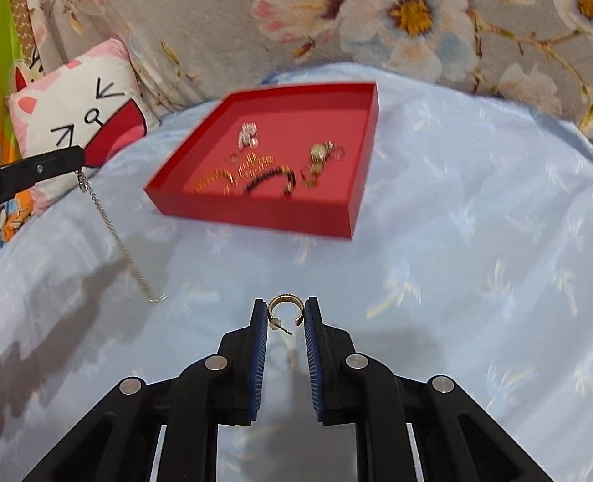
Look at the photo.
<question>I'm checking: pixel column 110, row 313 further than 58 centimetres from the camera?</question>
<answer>no</answer>
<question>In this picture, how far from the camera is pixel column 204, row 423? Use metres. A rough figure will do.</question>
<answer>It's roughly 0.05 metres from the lens.</answer>
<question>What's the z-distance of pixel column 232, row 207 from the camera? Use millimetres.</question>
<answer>Approximately 266 millimetres.</answer>
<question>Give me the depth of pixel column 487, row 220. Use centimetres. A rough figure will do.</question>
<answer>The depth is 23 centimetres.</answer>
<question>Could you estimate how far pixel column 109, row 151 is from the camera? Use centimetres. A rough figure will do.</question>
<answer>50 centimetres from the camera.</answer>
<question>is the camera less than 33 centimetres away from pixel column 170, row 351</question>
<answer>yes</answer>
